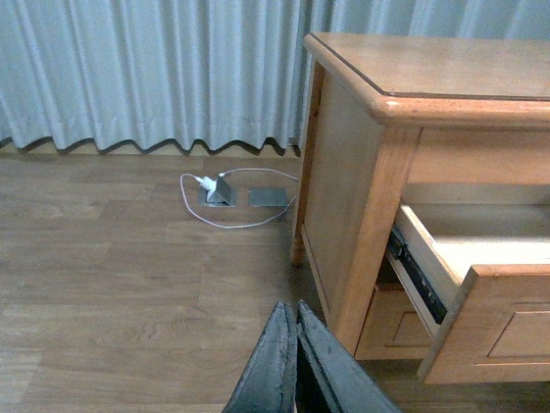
Laterally, the drawer at pixel column 477, row 267 lies away from the gripper tips by 170 millimetres right.
The axial distance from the jaws to the drawer at pixel column 477, row 267 is 173 millimetres.
